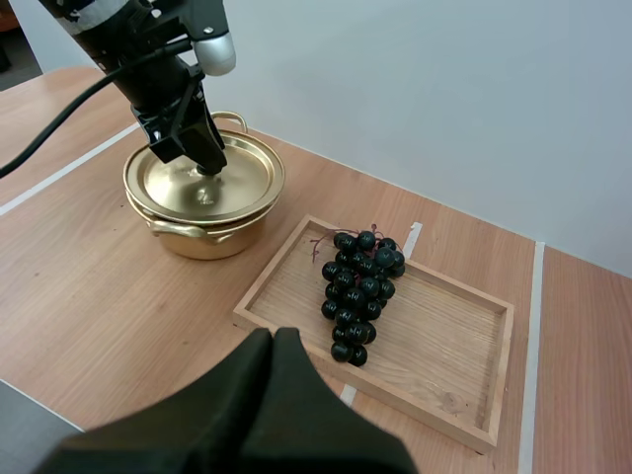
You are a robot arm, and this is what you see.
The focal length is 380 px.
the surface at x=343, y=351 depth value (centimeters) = 34
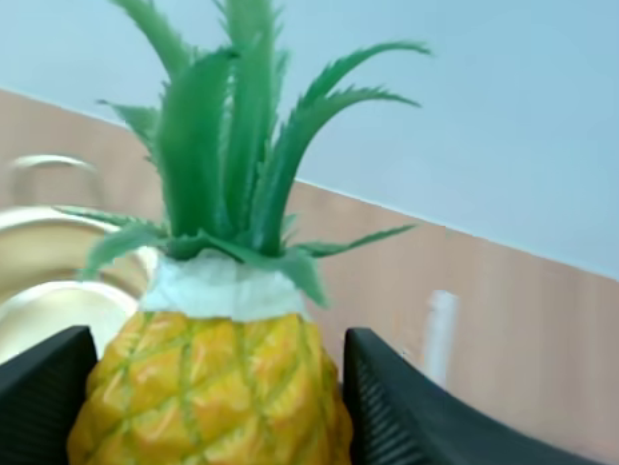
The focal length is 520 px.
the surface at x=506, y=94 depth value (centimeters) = 30
